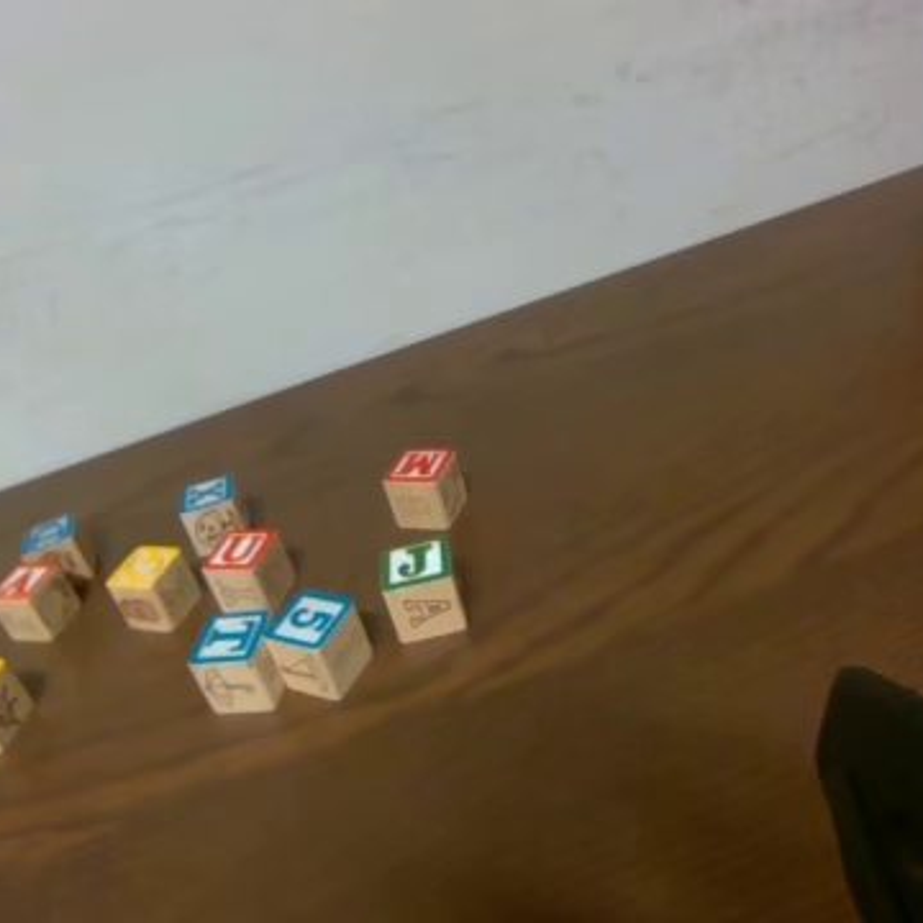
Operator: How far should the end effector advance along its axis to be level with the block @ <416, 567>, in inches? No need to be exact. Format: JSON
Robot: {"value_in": 9}
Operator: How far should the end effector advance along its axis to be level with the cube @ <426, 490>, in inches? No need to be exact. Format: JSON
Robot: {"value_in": 12}
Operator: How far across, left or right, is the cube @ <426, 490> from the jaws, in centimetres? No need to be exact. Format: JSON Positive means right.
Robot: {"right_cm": 2}
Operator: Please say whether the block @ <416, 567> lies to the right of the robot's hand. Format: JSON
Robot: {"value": true}
